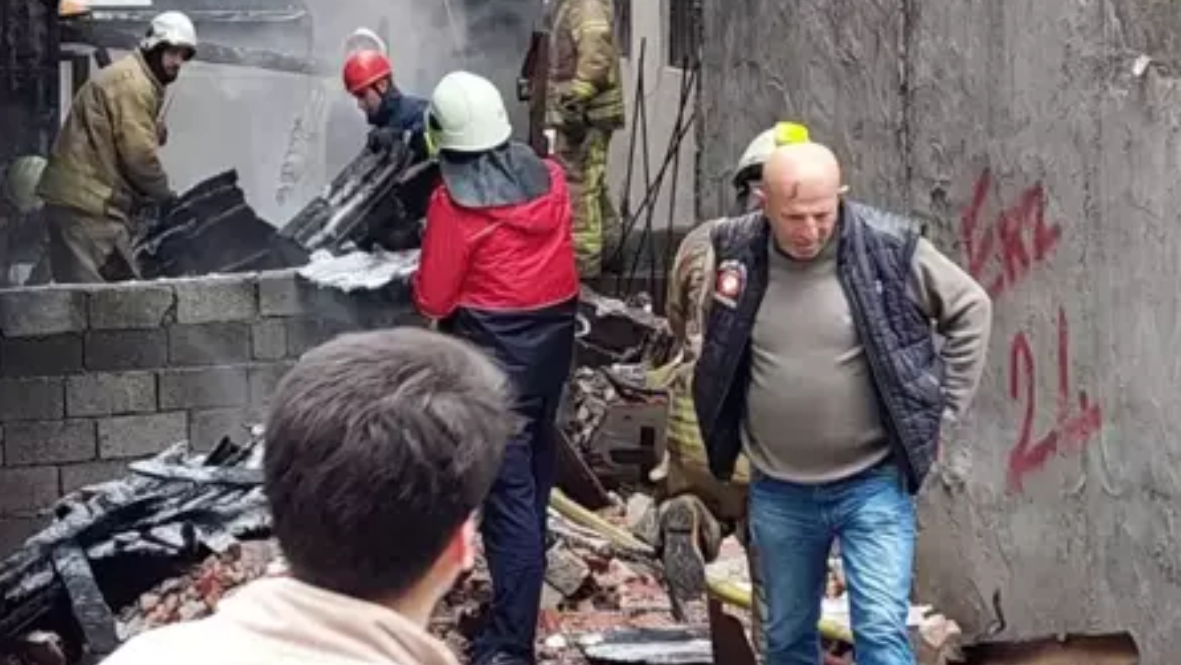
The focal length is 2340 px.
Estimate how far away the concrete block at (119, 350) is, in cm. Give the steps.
Edges: (85, 353), (162, 351)
Actual span ≈ 37.1 cm
Span in the image = √((162 − 85)² + (353 − 351)²) = 77 px
Depth = focal length × actual span ÷ span in the image = 2340 × 37.1 ÷ 77 = 1127.5 cm
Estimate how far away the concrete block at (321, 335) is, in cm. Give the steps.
Edges: (290, 357), (361, 325)
Actual span ≈ 38.4 cm
Span in the image = √((361 − 290)² + (357 − 325)²) = 78 px
Depth = focal length × actual span ÷ span in the image = 2340 × 38.4 ÷ 78 = 1152.0 cm
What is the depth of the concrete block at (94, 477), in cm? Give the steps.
Edges: (60, 482), (127, 463)
Actual span ≈ 33.6 cm
Span in the image = √((127 − 60)² + (482 − 463)²) = 70 px
Depth = focal length × actual span ÷ span in the image = 2340 × 33.6 ÷ 70 = 1123.2 cm
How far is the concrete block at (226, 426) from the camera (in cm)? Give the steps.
Edges: (190, 433), (264, 422)
Actual span ≈ 36.7 cm
Span in the image = √((264 − 190)² + (433 − 422)²) = 75 px
Depth = focal length × actual span ÷ span in the image = 2340 × 36.7 ÷ 75 = 1145.0 cm
